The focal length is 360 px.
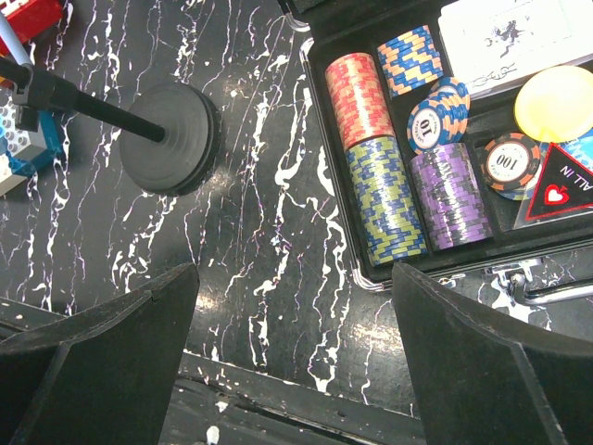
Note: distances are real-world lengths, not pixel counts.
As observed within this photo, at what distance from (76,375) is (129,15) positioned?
46.2cm

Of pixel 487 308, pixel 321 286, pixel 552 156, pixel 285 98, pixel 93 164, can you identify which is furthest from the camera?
pixel 93 164

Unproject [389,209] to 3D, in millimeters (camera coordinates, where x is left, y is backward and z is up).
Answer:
(-64, -250, 12)

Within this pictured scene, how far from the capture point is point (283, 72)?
33.9 centimetres

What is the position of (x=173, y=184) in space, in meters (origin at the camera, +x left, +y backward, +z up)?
(0.120, -0.353, 0.041)

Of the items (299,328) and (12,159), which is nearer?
(299,328)

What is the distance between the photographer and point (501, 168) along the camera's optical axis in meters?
0.25

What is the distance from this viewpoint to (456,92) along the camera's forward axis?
252mm

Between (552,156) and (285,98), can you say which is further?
(285,98)

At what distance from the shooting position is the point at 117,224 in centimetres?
39.4

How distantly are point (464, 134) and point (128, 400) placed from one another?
255 millimetres

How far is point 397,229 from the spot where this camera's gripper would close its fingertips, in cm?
12.2

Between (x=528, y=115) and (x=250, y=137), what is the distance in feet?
0.74

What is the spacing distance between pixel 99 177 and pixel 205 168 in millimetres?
144

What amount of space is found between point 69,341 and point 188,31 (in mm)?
391

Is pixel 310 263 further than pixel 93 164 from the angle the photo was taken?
No

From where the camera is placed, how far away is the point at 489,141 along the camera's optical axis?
0.851ft

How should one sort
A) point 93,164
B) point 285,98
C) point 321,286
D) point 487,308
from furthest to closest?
point 93,164 > point 285,98 > point 321,286 > point 487,308

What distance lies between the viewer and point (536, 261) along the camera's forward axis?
228mm

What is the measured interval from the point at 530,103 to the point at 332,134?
5.44 inches

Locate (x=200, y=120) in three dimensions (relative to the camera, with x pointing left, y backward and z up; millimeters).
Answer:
(93, -352, 103)

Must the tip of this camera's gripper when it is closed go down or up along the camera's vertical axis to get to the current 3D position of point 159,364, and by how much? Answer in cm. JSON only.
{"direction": "down", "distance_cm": 2.2}

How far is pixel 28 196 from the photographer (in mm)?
446

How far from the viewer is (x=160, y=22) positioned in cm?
39.5

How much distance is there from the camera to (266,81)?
0.34m

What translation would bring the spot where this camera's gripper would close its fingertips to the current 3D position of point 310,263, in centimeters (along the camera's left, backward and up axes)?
(-1.4, -16.7, -1.3)

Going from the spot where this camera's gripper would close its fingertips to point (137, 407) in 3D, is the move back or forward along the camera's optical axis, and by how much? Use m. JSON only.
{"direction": "back", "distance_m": 0.055}
